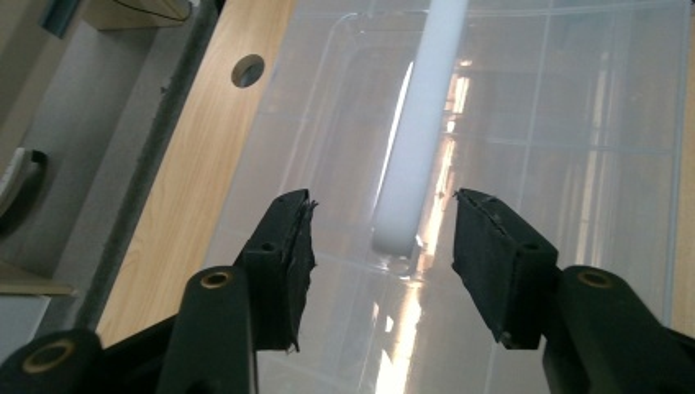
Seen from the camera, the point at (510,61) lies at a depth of 34.1 centimetres.
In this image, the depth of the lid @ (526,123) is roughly 31.7 centimetres.
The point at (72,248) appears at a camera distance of 130.8 centimetres.
